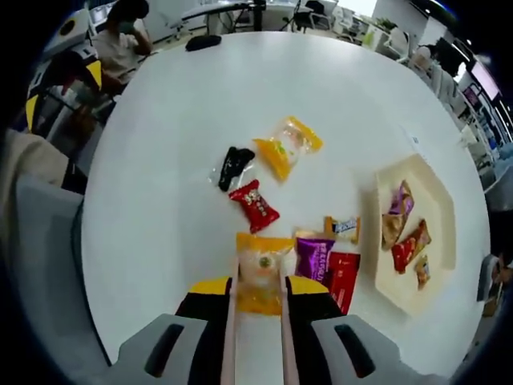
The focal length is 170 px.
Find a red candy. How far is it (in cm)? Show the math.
Location: (260, 214)
Edges: (243, 187), (266, 226)
Size in pixels = sqrt((266 - 243)^2 + (226 - 187)^2) = 45 px
True size ≈ 4.2 cm
Depth = focal length * true size / size in pixels = 170 * 4.2 / 45 = 15.9 cm
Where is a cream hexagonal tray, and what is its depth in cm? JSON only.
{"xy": [389, 285], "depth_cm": 13.0}
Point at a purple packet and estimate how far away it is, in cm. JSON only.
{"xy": [313, 252], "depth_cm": 13.6}
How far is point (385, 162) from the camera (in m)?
0.185
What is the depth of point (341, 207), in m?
0.164
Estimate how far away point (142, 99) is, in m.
0.229
